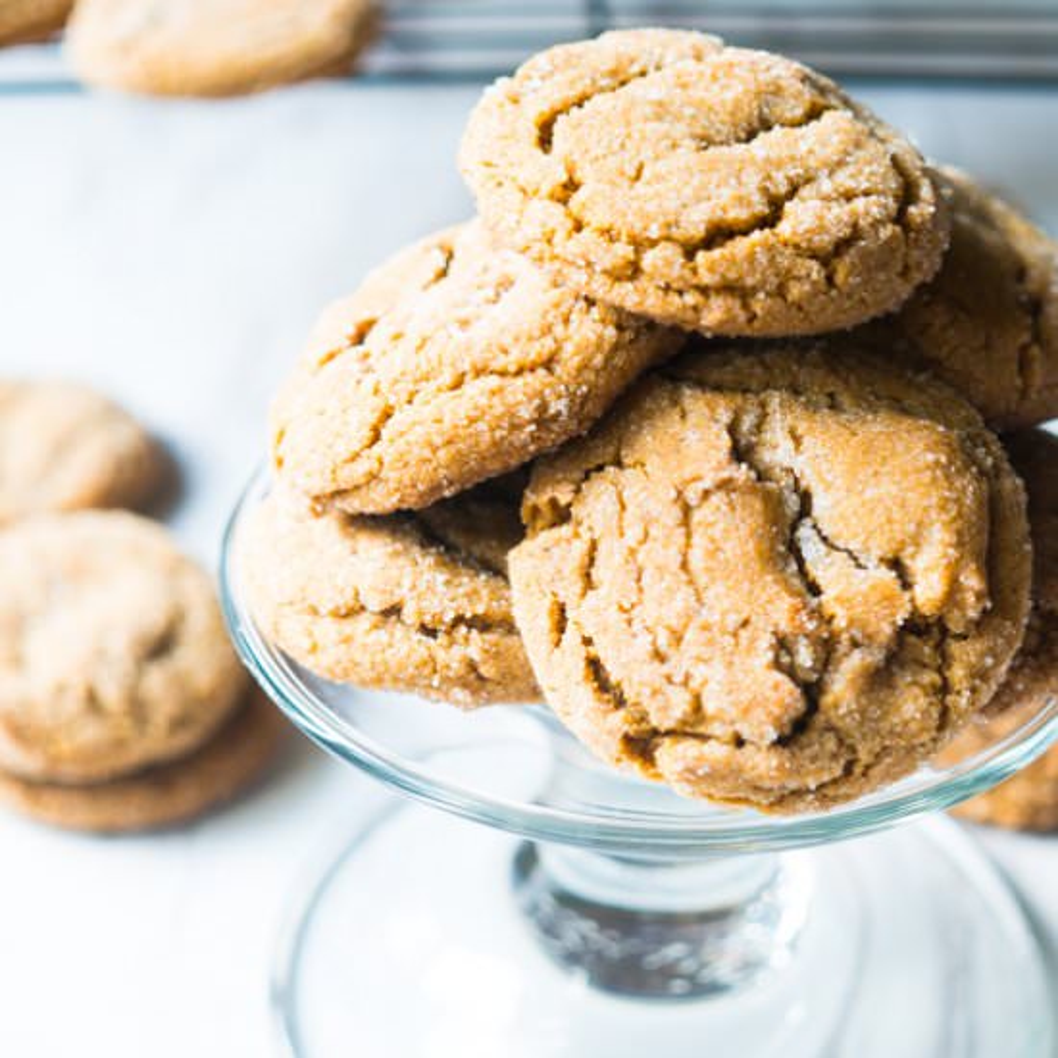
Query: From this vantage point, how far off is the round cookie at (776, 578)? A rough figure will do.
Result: I'd estimate 296 millimeters.
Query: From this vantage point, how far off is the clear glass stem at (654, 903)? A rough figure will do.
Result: I'd estimate 400 millimeters.
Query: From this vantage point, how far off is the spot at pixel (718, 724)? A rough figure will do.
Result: I'd estimate 291 millimeters.
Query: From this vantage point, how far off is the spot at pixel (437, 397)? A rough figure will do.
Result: I'd estimate 303 millimeters.
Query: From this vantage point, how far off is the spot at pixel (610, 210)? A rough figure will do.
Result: I'd estimate 295 millimeters.
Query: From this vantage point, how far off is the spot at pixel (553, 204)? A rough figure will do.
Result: I'd estimate 298 millimeters.
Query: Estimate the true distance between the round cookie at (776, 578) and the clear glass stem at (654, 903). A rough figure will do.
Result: It's about 120 millimeters.
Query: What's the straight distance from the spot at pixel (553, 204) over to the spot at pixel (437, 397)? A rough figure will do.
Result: Close to 30 millimeters.
